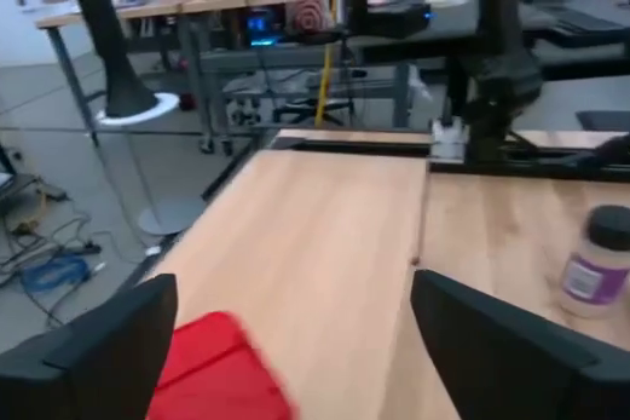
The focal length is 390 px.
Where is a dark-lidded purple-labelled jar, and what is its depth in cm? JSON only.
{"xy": [604, 259], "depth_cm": 36.0}
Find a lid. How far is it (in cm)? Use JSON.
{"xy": [617, 225], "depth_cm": 34.7}
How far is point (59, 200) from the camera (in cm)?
270.4
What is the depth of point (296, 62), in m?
2.315
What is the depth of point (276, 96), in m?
2.503
